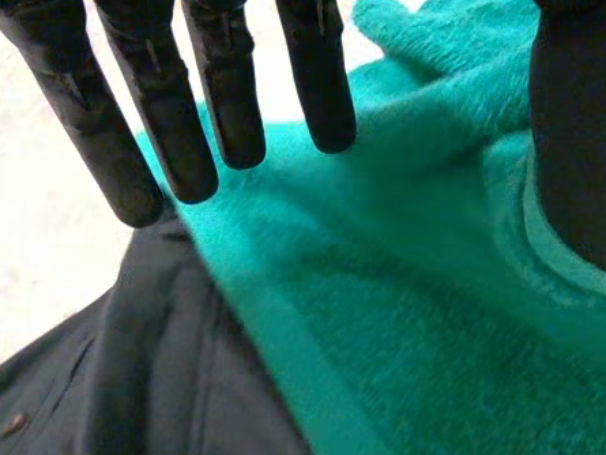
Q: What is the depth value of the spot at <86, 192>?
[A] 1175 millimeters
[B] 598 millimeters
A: [B] 598 millimeters
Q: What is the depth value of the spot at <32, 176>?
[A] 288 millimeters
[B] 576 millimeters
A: [B] 576 millimeters
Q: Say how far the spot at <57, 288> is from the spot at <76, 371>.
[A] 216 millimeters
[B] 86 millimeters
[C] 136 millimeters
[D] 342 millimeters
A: [D] 342 millimeters
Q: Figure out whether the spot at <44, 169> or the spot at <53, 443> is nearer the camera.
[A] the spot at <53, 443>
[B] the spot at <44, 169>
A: [A] the spot at <53, 443>
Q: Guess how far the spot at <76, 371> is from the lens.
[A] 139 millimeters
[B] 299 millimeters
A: [B] 299 millimeters
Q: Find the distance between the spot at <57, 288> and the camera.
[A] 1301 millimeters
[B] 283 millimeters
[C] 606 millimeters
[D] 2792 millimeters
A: [C] 606 millimeters
